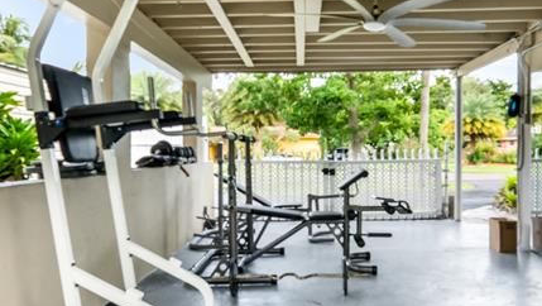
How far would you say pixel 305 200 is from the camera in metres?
8.69

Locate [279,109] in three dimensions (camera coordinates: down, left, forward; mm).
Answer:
(-1293, -326, 13802)

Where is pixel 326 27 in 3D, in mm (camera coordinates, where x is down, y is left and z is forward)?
(-1529, -701, 5590)

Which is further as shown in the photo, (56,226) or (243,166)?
(243,166)

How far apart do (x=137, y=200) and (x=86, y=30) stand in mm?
1640

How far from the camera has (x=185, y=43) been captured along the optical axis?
665 centimetres

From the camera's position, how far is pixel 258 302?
390 cm

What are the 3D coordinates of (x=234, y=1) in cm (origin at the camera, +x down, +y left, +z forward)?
(-150, 34, 468)

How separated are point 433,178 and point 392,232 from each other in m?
1.81

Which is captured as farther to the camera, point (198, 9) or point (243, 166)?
point (243, 166)

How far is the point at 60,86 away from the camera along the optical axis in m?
2.54

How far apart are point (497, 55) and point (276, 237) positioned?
4303 mm

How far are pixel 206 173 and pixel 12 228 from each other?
525cm

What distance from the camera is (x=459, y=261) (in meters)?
5.05

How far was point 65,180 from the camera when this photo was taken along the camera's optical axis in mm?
3413

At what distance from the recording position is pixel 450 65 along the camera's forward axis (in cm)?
772

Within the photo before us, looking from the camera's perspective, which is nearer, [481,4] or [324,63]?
[481,4]

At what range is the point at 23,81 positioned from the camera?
610 centimetres

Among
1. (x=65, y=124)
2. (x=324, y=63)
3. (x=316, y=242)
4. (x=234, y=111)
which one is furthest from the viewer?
(x=234, y=111)

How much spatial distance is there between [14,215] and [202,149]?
17.1ft

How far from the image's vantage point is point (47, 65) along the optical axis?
2.47 m

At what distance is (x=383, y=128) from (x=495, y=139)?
9600 mm

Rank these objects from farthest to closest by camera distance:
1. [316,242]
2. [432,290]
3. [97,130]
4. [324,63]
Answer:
[324,63] → [316,242] → [432,290] → [97,130]
